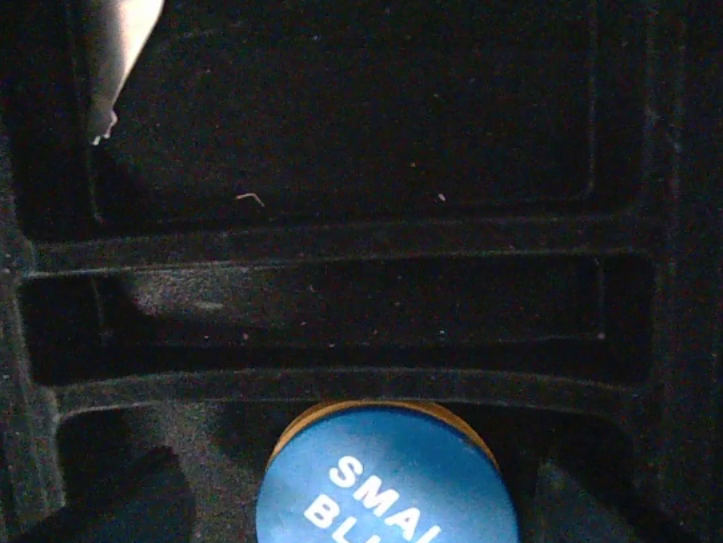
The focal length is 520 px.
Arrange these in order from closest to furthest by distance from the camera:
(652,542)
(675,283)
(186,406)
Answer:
(652,542), (675,283), (186,406)

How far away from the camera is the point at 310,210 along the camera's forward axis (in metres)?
0.095

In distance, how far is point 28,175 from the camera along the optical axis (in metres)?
0.089

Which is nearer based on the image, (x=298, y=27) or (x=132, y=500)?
(x=132, y=500)

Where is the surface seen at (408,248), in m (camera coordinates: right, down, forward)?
(0.007, -0.003, 0.082)

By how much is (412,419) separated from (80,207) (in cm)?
7.3

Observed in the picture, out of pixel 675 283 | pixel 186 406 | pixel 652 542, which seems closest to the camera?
pixel 652 542

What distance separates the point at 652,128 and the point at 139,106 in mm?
86

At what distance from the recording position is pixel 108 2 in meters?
0.094

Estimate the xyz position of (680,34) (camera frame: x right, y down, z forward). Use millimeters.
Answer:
(46, -34, 75)

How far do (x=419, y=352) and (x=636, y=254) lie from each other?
0.038m

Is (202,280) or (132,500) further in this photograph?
(202,280)

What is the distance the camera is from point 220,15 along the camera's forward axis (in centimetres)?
9.2

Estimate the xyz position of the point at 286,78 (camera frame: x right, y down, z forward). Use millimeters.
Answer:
(-13, -34, 92)

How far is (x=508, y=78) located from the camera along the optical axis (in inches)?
3.37

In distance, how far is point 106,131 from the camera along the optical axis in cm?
9.8

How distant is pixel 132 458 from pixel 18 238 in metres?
0.050

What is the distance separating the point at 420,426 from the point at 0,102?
0.288 ft

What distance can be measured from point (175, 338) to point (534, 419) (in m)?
0.070

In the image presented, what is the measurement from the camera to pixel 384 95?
0.090 metres

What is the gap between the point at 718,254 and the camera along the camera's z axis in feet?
0.259

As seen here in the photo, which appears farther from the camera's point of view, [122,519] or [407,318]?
[407,318]

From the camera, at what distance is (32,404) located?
90 mm
